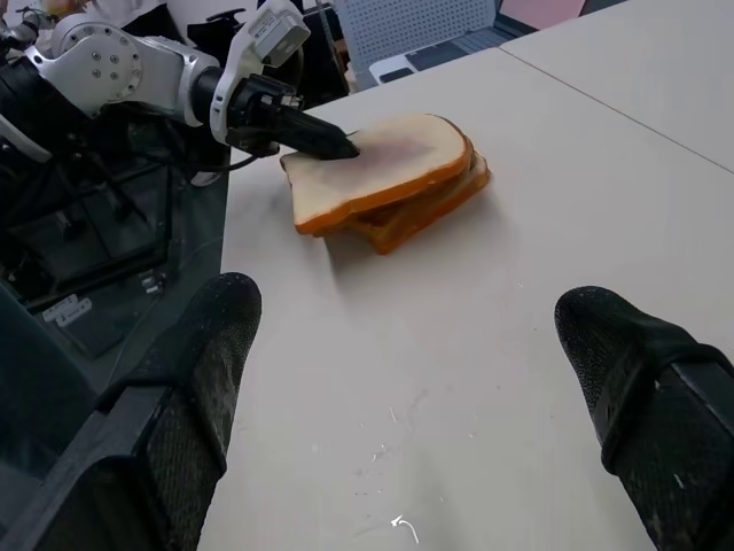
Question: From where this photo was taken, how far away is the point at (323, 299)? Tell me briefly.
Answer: Around 13 in.

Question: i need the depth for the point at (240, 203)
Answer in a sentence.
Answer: I'd say 18 in.

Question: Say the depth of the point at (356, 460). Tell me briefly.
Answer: 9 in, roughly.

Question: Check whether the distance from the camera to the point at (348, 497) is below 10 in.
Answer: yes

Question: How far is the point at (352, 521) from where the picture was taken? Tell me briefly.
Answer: 8 in.

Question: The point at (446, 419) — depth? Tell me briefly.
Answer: Maybe 9 in.

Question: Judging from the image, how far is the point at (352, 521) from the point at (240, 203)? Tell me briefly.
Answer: Looks like 13 in.

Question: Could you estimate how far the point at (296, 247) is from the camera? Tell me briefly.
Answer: Close to 15 in.

